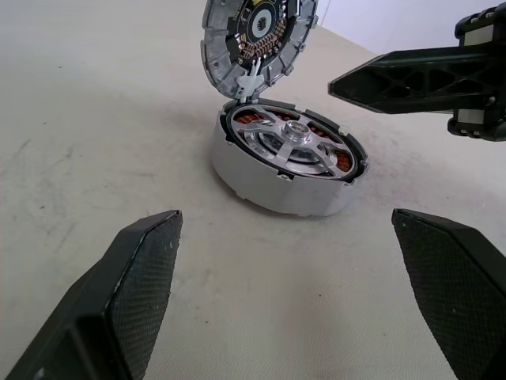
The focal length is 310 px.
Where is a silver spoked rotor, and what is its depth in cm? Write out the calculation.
Pixel: (296, 142)
Edges: (232, 114), (354, 170)
Apparent size = √((354 - 232)² + (170 - 114)²) = 134 px
Actual size ≈ 7.8 cm
Distance from the camera = focal length · actual size / apparent size = 310 · 7.8 / 134 = 18.0 cm
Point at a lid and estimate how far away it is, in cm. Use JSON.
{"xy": [254, 41], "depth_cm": 17.7}
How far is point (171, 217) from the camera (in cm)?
9.4
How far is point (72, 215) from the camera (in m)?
0.132
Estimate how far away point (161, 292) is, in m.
0.083
